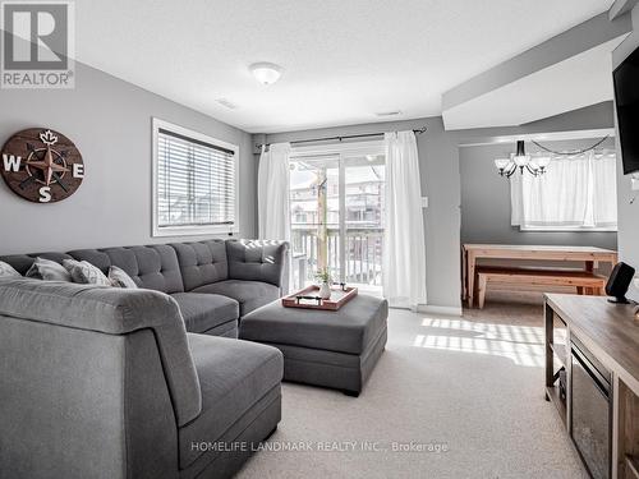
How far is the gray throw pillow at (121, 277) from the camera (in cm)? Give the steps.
Edge pixels: (110, 265), (135, 288)
True size ≈ 23.4 cm
Size in the image = √((135 - 110)² + (288 - 265)²) = 34 px
Focal length ≈ 340 px
Depth = focal length × true size / size in the image = 340 × 23.4 / 34 = 234.0 cm
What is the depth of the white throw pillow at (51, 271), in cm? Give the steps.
Edge pixels: (27, 270), (71, 279)
True size ≈ 25.8 cm
Size in the image = √((71 - 27)² + (279 - 270)²) = 45 px
Depth = focal length × true size / size in the image = 340 × 25.8 / 45 = 194.9 cm
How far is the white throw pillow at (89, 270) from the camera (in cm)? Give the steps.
Edge pixels: (63, 260), (110, 285)
True size ≈ 32.6 cm
Size in the image = √((110 - 63)² + (285 - 260)²) = 53 px
Depth = focal length × true size / size in the image = 340 × 32.6 / 53 = 209.1 cm
